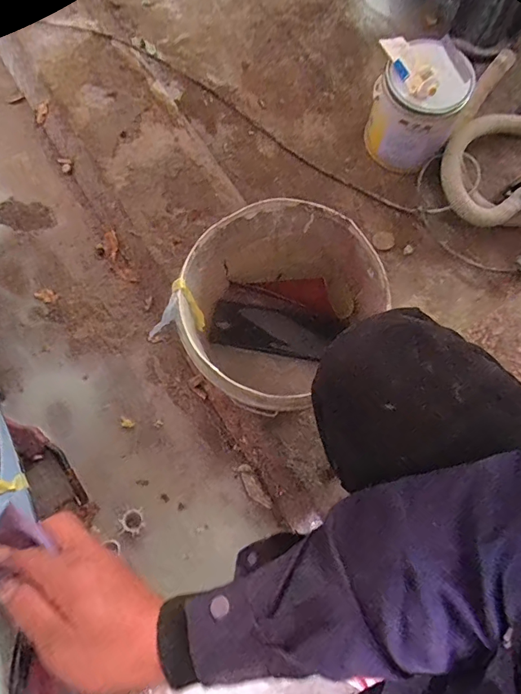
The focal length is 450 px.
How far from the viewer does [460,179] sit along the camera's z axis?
88.0 cm

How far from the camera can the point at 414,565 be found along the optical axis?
299 millimetres

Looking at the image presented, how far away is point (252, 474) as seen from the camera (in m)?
0.769

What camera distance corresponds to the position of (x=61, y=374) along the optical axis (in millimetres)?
830

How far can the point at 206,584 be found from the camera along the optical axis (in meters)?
0.733

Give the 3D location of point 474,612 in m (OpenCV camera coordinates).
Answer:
(0.132, 0.164, 0.279)

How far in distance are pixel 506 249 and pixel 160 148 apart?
688 millimetres

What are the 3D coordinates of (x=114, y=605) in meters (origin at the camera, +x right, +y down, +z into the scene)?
(-0.105, 0.186, 0.324)

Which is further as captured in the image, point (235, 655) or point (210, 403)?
point (210, 403)

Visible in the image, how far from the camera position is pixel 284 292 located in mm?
685

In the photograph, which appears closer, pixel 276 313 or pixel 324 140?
pixel 276 313

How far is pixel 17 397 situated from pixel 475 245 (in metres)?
0.882

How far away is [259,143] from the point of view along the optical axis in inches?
37.20

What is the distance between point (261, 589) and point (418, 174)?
835mm

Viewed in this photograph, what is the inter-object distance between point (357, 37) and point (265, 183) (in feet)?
1.462

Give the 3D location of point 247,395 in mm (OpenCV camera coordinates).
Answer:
(-15, 56, 528)

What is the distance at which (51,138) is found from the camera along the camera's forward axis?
0.938 metres

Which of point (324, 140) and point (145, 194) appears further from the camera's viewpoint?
point (324, 140)

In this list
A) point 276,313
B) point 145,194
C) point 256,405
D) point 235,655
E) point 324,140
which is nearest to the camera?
point 235,655

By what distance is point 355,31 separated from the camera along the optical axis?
3.495 feet

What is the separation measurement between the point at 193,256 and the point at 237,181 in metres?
0.436

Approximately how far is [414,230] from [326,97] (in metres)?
0.378

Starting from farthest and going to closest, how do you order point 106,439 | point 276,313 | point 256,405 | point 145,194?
point 145,194
point 106,439
point 276,313
point 256,405
